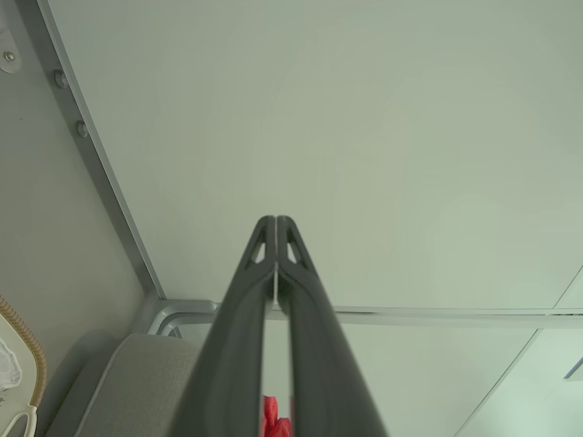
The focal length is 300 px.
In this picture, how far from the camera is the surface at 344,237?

74.1 cm.

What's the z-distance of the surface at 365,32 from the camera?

46.8 cm.

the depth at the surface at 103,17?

46.1 cm.

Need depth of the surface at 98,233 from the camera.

71.6 cm.

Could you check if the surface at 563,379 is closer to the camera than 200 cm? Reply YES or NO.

YES.

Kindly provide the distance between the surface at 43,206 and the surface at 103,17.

37.8 cm.

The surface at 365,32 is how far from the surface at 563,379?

134.9 cm.

